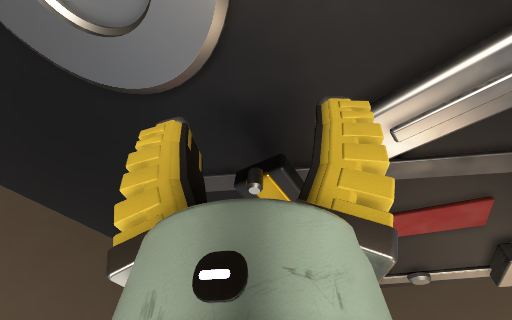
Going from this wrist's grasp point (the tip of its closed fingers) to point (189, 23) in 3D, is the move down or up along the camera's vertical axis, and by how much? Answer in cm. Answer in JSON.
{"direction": "up", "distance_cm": 10.8}

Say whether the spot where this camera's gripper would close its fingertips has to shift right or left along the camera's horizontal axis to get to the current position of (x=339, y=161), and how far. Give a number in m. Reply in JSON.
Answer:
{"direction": "right", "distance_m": 0.031}

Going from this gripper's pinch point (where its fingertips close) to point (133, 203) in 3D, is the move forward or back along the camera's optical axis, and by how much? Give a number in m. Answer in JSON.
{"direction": "back", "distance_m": 0.044}

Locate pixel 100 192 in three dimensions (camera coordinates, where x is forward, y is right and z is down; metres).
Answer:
(0.399, -0.296, 0.062)

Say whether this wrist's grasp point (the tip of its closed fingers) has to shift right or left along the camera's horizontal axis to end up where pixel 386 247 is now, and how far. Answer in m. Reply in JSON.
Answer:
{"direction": "right", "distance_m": 0.032}

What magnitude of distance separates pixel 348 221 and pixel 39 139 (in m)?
0.438

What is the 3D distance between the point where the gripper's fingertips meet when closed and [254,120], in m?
0.150

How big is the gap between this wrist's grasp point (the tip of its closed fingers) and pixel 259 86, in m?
0.134

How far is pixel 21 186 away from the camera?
406 mm

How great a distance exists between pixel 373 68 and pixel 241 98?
0.140 metres

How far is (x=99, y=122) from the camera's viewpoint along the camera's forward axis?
0.932 ft

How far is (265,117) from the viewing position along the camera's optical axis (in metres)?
0.258

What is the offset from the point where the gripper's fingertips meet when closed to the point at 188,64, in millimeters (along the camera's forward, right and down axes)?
(89, -65, -83)

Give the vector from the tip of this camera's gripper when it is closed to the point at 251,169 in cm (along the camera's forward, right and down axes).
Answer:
(11.8, -0.4, 2.2)

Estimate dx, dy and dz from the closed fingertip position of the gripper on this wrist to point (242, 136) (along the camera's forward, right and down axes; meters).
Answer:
(0.163, -0.017, -0.020)

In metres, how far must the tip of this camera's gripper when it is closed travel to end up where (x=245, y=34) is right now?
0.134

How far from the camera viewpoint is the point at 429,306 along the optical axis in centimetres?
129.3

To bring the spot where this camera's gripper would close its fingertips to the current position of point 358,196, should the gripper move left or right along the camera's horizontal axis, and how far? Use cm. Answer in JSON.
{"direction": "right", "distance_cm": 3.3}

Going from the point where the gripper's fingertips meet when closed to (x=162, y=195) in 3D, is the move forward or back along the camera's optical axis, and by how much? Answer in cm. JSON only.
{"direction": "back", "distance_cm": 4.3}

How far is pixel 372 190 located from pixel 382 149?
2.0 cm
